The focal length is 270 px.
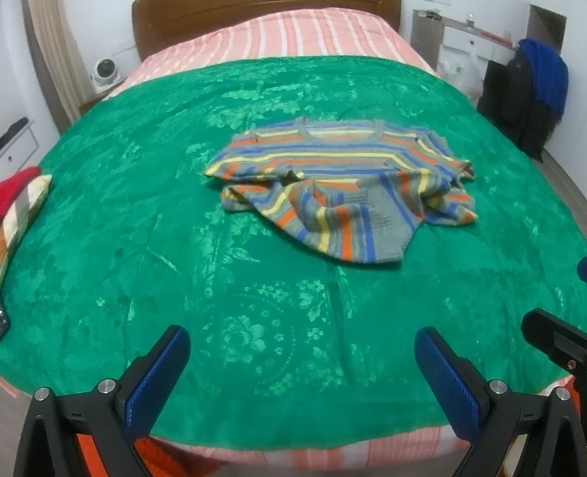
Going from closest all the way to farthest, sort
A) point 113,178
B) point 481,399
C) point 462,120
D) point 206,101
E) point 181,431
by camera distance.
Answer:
point 481,399
point 181,431
point 113,178
point 462,120
point 206,101

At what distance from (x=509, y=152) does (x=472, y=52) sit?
4.368 ft

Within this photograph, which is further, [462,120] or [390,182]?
[462,120]

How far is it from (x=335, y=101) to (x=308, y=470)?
2.385 feet

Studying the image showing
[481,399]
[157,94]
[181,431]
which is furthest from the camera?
[157,94]

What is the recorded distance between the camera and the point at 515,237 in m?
0.32

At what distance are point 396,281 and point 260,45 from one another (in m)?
1.41

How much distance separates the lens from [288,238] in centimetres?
32.8

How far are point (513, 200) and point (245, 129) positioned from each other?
555 mm

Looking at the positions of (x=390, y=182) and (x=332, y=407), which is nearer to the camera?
(x=332, y=407)

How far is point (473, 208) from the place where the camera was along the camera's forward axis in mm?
354

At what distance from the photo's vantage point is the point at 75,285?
11.87 inches

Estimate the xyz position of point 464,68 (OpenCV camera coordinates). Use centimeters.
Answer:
(107.8, -111.6, 121.0)

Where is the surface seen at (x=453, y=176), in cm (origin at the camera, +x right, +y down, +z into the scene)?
(26.6, -10.7, 38.4)

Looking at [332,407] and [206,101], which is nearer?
[332,407]

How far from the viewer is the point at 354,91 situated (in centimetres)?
65.9

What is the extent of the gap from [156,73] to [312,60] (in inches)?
32.80

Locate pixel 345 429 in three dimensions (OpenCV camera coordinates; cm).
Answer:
(5.0, 18.8, 21.3)

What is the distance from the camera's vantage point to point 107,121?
2.325 ft

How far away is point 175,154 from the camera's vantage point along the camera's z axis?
1.600 feet

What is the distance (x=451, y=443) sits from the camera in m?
0.20

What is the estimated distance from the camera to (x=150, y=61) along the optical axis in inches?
52.52

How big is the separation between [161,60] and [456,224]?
182.9cm
